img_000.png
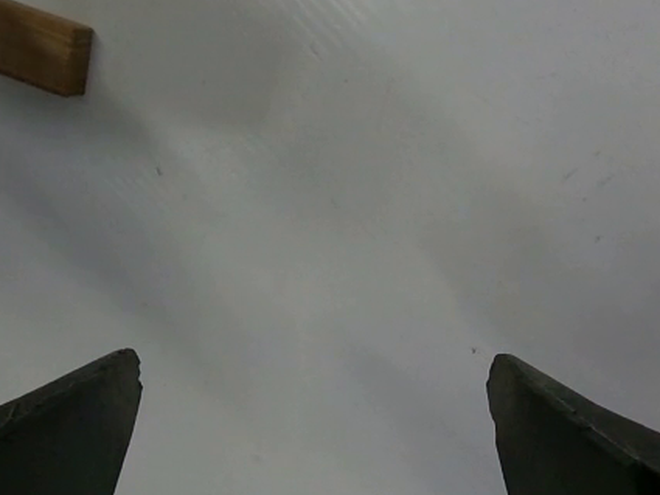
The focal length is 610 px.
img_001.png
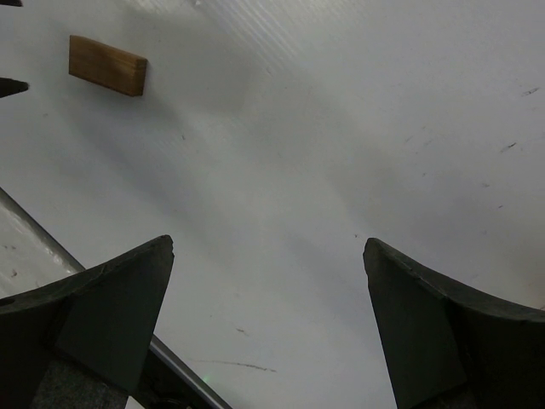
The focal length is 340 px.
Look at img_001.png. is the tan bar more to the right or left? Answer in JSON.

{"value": "left"}

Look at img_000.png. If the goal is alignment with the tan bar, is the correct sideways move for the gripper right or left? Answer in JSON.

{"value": "left"}

